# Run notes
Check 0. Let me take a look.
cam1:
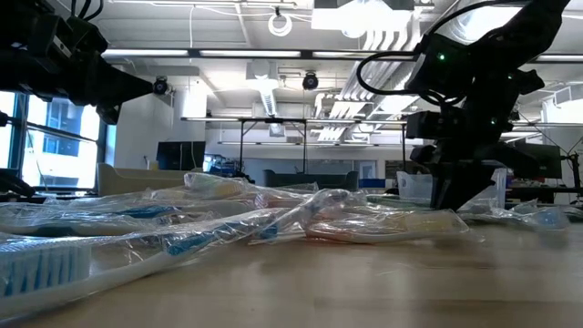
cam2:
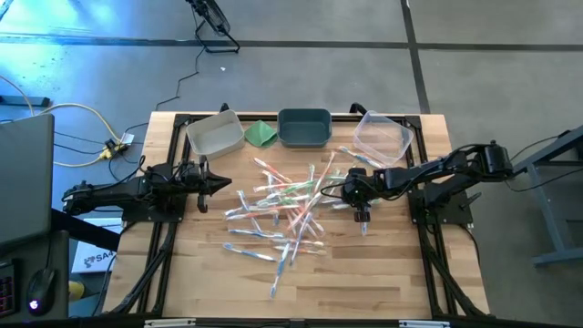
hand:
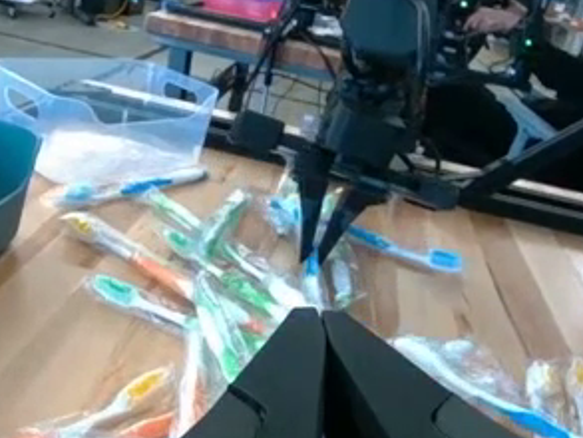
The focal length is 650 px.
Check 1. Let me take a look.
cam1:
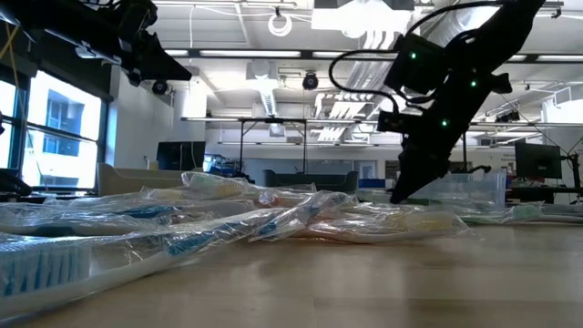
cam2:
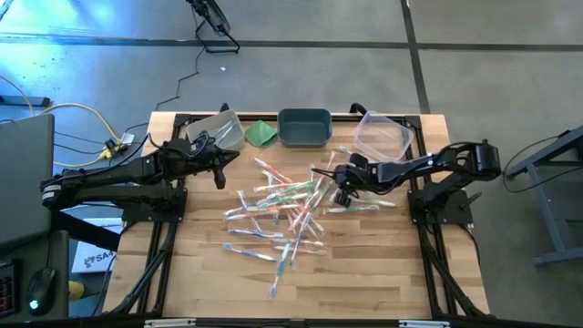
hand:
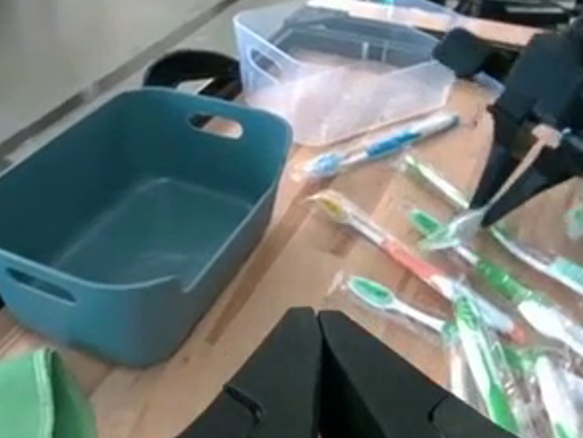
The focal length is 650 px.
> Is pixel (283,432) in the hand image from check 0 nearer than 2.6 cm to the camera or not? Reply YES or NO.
NO
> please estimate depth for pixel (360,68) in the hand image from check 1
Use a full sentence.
The distance from the camera to pixel (360,68) in the hand image from check 1 is 71.4 cm.
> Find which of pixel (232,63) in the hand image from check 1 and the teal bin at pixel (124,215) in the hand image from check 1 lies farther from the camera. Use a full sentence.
Comparing how far pixel (232,63) in the hand image from check 1 and the teal bin at pixel (124,215) in the hand image from check 1 are from the camera, the farther is pixel (232,63) in the hand image from check 1.
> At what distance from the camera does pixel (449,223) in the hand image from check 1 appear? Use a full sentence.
From the lens, pixel (449,223) in the hand image from check 1 is about 48.3 cm away.
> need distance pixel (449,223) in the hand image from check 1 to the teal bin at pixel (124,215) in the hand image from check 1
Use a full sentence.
Between pixel (449,223) in the hand image from check 1 and the teal bin at pixel (124,215) in the hand image from check 1, the distance is 24.4 cm.
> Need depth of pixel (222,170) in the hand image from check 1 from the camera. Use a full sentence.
Measured from the camera, pixel (222,170) in the hand image from check 1 is 49.8 cm away.
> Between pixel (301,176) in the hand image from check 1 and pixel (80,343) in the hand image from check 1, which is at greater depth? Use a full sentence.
Of pixel (301,176) in the hand image from check 1 and pixel (80,343) in the hand image from check 1, the camera is farther from pixel (301,176) in the hand image from check 1.
